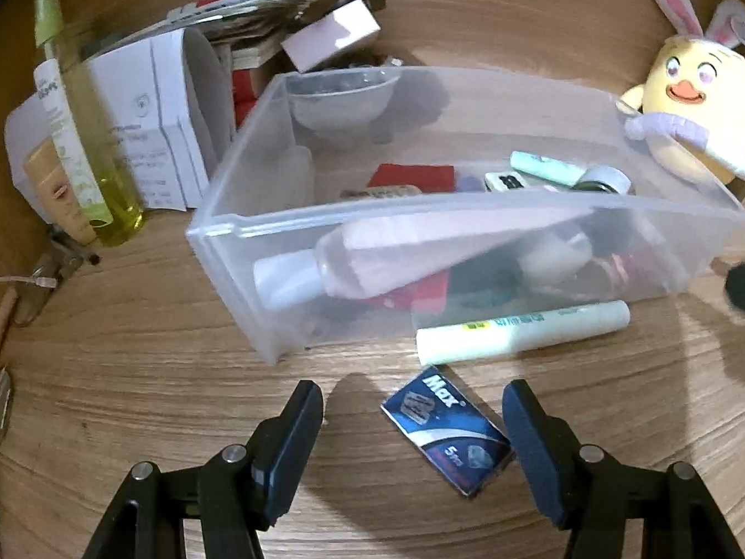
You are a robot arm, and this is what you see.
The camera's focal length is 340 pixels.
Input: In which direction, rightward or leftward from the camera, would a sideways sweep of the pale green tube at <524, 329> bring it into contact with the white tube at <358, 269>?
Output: leftward
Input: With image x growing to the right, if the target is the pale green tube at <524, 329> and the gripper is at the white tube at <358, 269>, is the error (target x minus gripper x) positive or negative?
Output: positive
